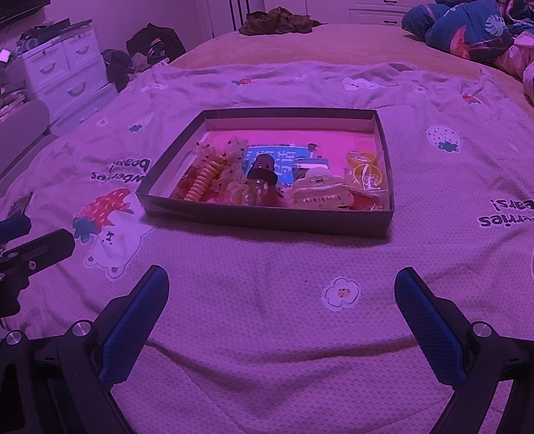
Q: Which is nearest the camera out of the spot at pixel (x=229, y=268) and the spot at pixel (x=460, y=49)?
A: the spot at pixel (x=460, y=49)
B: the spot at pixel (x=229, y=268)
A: B: the spot at pixel (x=229, y=268)
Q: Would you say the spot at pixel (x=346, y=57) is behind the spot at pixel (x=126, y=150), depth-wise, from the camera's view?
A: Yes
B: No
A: A: Yes
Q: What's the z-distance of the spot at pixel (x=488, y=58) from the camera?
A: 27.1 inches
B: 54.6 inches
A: A: 27.1 inches
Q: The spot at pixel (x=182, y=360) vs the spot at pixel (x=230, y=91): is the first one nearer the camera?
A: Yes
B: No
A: A: Yes
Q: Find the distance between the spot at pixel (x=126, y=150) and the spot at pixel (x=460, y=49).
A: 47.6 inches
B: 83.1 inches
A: A: 47.6 inches
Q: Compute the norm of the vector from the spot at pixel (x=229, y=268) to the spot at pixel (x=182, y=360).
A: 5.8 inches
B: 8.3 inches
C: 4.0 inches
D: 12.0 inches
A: C: 4.0 inches
